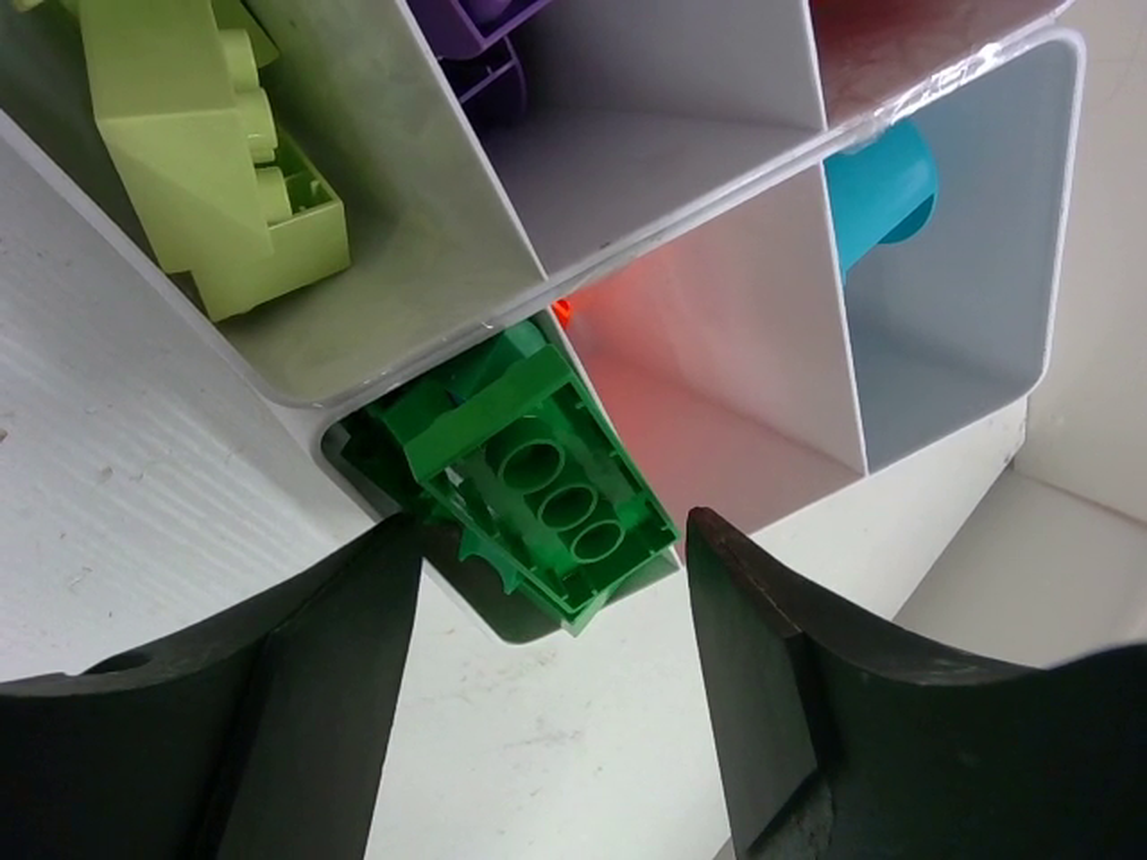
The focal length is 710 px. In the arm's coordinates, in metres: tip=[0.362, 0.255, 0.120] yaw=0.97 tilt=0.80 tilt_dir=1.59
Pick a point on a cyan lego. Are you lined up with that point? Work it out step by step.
Cyan lego: pixel (884, 189)
Spot straight below the gripper: (552, 526)
Error right in the picture ≈ 0.067 m
Error up in the picture ≈ 0.064 m
Picture right, in the arm's axes = (cos(yaw), sin(yaw)) = (cos(0.97), sin(0.97)) = (0.565, 0.825)
Picture up, in the arm's axes = (-sin(yaw), cos(yaw)) = (-0.825, 0.565)
Move = error right × picture right + error up × picture up = 0.067 × (0.565, 0.825) + 0.064 × (-0.825, 0.565) = (-0.015, 0.091) m
New position = tip + move = (0.362, 0.255) + (-0.015, 0.091) = (0.347, 0.346) m
Distance to move = √((-0.015)² + 0.091²) = 0.092 m
Lined up (within 0.02 m)? 0.092 ≥ 0.02, so no
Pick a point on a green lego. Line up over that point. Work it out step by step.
Green lego: pixel (536, 473)
Spot straight below the gripper: (552, 526)
Error right in the picture ≈ -0.008 m
Error up in the picture ≈ 0.019 m
Picture right, in the arm's axes = (cos(yaw), sin(yaw)) = (cos(0.97), sin(0.97)) = (0.565, 0.825)
Picture up, in the arm's axes = (-sin(yaw), cos(yaw)) = (-0.825, 0.565)
Move = error right × picture right + error up × picture up = -0.008 × (0.565, 0.825) + 0.019 × (-0.825, 0.565) = (-0.020, 0.004) m
New position = tip + move = (0.362, 0.255) + (-0.020, 0.004) = (0.342, 0.259) m
Distance to move = √((-0.020)² + 0.004²) = 0.02040 m
Lined up already (within 0.02 m)? 0.02040 ≥ 0.02, so no
